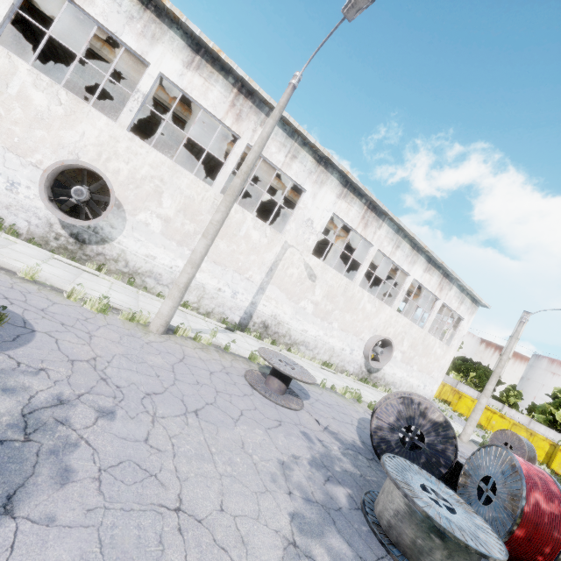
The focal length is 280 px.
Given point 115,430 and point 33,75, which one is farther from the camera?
point 33,75

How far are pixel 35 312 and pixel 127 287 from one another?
5396 mm

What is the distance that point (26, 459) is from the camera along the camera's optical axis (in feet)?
9.54

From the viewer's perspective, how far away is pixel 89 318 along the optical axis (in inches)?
269

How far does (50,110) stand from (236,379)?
36.3 ft

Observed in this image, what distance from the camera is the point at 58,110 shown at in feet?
31.9

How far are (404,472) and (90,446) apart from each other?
533 cm

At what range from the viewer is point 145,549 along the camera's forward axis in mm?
2689

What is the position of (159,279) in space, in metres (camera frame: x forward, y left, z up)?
(12.22, 5.29, 0.06)

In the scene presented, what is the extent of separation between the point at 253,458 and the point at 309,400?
5062 millimetres

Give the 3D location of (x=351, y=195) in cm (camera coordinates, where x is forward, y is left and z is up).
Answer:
(1573, -401, 479)

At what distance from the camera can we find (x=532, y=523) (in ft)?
17.6

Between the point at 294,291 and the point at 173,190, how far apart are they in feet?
25.4

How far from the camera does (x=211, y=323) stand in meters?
12.9

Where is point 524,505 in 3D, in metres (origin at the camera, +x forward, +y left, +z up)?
(5.43, -4.73, -4.35)

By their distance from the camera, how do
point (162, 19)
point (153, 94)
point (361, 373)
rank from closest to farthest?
1. point (162, 19)
2. point (153, 94)
3. point (361, 373)

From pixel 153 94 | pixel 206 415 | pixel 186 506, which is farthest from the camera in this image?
pixel 153 94

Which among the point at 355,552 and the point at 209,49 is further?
the point at 209,49

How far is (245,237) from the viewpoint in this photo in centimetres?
1354

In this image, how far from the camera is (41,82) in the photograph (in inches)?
370

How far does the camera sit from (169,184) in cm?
1167

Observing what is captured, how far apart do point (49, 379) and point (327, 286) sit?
535 inches

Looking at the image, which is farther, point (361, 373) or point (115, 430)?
point (361, 373)
